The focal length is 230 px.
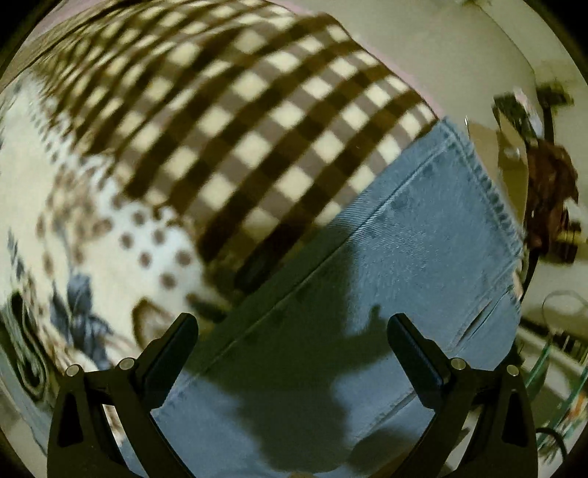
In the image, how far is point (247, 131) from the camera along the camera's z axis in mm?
128

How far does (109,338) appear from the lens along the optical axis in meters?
0.131
